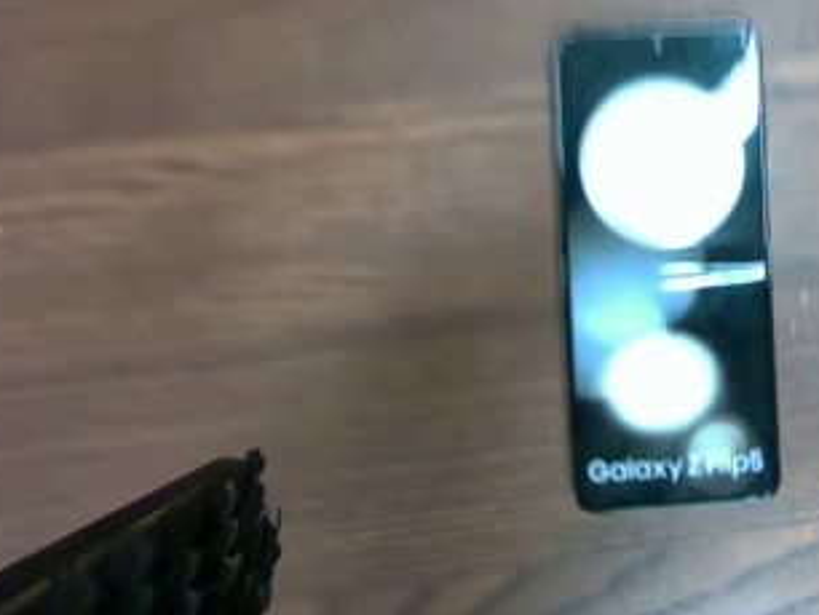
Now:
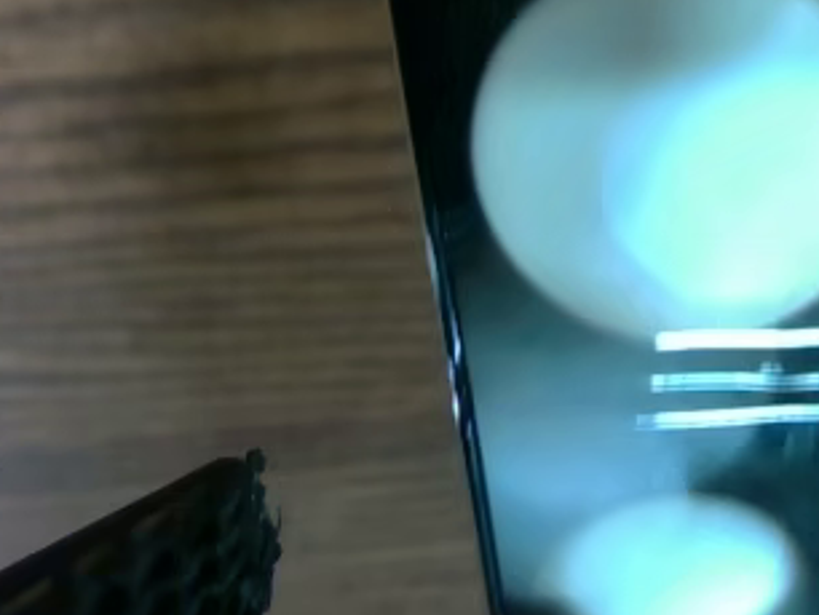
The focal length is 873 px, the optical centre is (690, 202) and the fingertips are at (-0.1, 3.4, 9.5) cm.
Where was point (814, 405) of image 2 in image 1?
[722, 277]
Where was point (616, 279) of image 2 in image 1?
[634, 218]
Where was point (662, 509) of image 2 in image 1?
[654, 338]
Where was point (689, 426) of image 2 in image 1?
[668, 290]
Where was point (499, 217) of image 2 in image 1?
[588, 189]
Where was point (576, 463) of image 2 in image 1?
[615, 311]
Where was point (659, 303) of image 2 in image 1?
[652, 231]
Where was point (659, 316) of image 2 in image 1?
[652, 237]
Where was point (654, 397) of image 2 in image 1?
[652, 275]
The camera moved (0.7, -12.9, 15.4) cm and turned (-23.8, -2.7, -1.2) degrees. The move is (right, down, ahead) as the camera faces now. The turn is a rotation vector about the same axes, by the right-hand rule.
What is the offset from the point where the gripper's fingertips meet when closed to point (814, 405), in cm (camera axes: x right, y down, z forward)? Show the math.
In image 1: (722, 277)
Lens distortion: small
Without the rotation = (722, 277) rotated by (23.8, 2.7, 1.2) degrees = (769, -96)
Shift in y = -96 − 405 = -501 px
Pixels from centre = -96 − 202 = -298 px
Depth = (focal length × move down − pixels from centre × move ahead) ÷ shift = (873 × (-12.9) − (-298) × 15.4) ÷ (-501) = (-11261.7 − (-4589.2)) ÷ (-501) = -6672.5 ÷ (-501) = 13.3 cm
Right of the camera = (x − centre x) × depth ÷ focal length = (814 − 690) × 13.3 ÷ 873 = 1.9 cm
Down from the camera = (y − centre y) × depth ÷ focal length = (405 − 202) × 13.3 ÷ 873 = 3.1 cm
Offset = (right, down, depth) − fingertips = (1.9, 3.1, 13.3) − (-0.1, 3.4, 9.5) = (2.0, -0.3, 3.8) cm
Is that point where the fingertips would close? no
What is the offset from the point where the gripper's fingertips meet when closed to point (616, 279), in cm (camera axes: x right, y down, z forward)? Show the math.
In image 1: (634, 218)
Lens distortion: small
Without the rotation = (634, 218) rotated by (23.8, 2.7, 1.2) degrees = (677, -165)
Shift in y = -165 − 279 = -444 px
Pixels from centre = -165 − 202 = -367 px
Depth = (focal length × move down − pixels from centre × move ahead) ÷ shift = (873 × (-12.9) − (-367) × 15.4) ÷ (-444) = (-11261.7 − (-5651.8)) ÷ (-444) = -5609.9 ÷ (-444) = 12.6 cm
Right of the camera = (x − centre x) × depth ÷ focal length = (616 − 690) × 12.6 ÷ 873 = -1.1 cm
Down from the camera = (y − centre y) × depth ÷ focal length = (279 − 202) × 12.6 ÷ 873 = 1.1 cm
Offset = (right, down, depth) − fingertips = (-1.1, 1.1, 12.6) − (-0.1, 3.4, 9.5) = (-1.0, -2.3, 3.1) cm
Is that point where the fingertips would close? no
